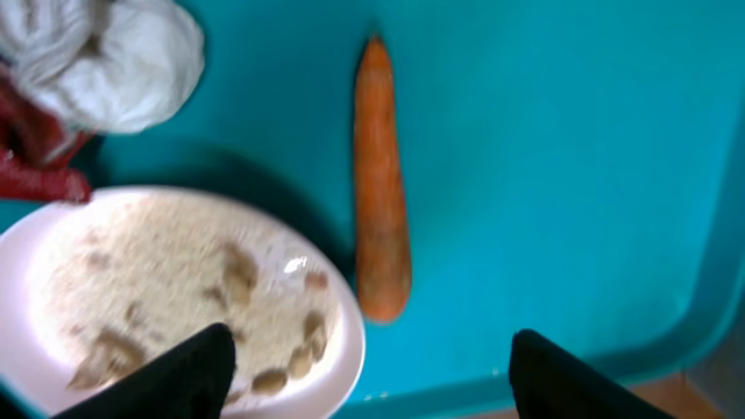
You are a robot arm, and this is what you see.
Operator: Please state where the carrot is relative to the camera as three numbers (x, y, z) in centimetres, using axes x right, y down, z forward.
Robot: (0.5, 1.9, 17.2)
